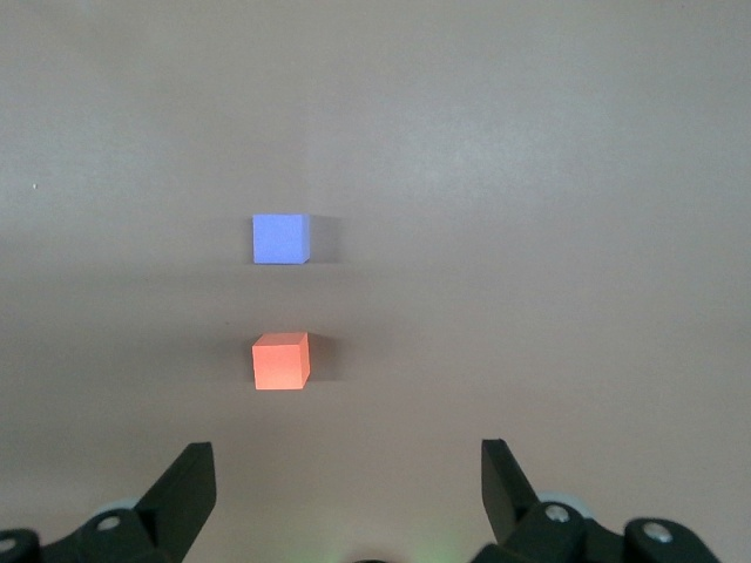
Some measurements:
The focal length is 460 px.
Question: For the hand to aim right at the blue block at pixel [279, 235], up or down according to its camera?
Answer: up

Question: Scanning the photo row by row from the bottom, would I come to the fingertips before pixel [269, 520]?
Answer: no

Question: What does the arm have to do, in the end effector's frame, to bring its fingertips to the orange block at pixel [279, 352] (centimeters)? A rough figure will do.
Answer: left: 11 centimeters, then down: 8 centimeters, then forward: 41 centimeters

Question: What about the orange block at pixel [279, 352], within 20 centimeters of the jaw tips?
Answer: no

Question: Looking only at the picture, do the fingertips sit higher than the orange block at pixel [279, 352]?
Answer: no

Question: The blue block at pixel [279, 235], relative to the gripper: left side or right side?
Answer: left

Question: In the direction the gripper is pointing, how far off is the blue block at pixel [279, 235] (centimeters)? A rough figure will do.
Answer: 40 centimeters

